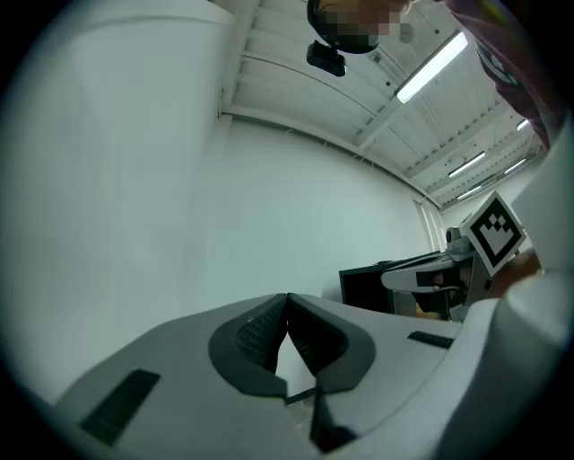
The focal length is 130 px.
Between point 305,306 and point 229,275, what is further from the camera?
point 229,275

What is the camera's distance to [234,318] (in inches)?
2.67

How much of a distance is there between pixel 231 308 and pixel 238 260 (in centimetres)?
87.9

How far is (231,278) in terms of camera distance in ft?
2.74

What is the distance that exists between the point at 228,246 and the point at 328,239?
90.5cm

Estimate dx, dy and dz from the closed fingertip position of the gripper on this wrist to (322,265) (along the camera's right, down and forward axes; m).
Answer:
(0.313, 0.254, 1.043)

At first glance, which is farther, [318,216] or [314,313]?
[318,216]

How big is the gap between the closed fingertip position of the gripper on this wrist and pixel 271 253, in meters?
0.92

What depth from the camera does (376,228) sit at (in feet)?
5.41

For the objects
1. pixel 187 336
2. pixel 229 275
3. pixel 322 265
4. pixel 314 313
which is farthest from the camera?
pixel 322 265

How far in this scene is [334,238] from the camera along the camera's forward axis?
1316 millimetres

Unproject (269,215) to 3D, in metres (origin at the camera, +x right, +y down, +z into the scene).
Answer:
(-0.137, -0.129, 1.115)

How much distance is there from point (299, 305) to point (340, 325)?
1.40 inches

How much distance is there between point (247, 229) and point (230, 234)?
0.14 m

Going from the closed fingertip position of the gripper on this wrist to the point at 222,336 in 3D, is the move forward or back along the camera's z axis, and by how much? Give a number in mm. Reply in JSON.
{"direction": "back", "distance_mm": 58}

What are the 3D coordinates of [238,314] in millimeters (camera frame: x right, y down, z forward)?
(-29, 51, 72)

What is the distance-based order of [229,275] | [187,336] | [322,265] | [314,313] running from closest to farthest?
[187,336], [314,313], [229,275], [322,265]

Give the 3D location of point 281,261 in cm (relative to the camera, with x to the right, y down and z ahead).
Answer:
(-3.7, 23.8, 101.6)

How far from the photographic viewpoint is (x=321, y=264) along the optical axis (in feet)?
3.78

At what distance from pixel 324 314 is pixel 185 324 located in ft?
0.26

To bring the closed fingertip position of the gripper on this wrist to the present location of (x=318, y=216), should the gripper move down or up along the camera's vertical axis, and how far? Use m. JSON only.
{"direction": "up", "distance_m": 0.191}

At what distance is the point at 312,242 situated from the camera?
119.4 cm

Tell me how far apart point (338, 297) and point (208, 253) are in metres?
1.11

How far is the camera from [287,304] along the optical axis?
0.10m

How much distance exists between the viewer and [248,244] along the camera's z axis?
96.2cm

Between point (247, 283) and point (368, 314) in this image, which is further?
point (247, 283)

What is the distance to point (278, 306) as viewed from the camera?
0.09m
